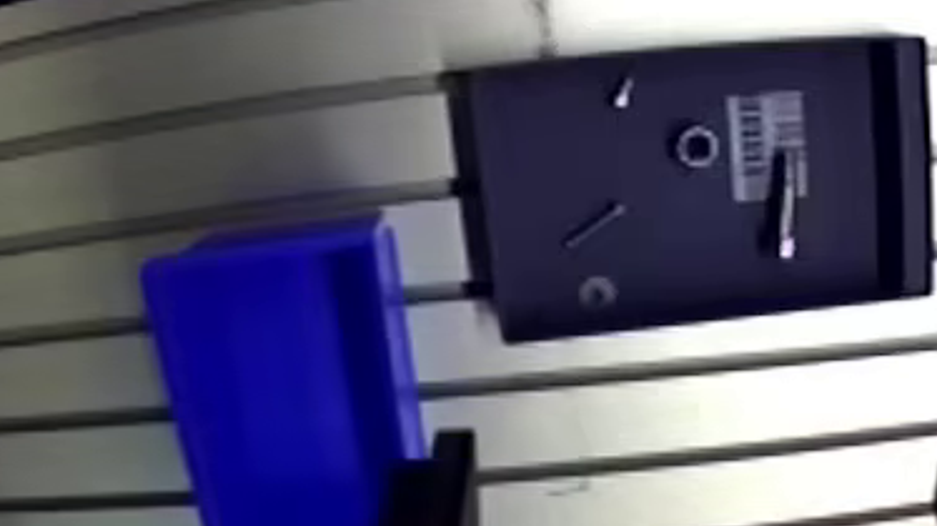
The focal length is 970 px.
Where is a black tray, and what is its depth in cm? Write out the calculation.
Pixel: (534, 159)
Edge pixels: (683, 48), (712, 319)
Apparent size = √((712 - 683)² + (319 - 48)²) = 273 px
Real size ≈ 13.0 cm
Distance from the camera = focal length · real size / apparent size = 970 · 13.0 / 273 = 46.2 cm
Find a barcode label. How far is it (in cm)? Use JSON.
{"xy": [752, 116], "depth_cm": 43.3}
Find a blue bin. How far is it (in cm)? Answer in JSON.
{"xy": [276, 384], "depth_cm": 47.1}
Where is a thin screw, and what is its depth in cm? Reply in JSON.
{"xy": [595, 224], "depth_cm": 44.3}
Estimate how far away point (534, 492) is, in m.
0.498
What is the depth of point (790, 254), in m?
0.441
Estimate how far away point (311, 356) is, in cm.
46.7
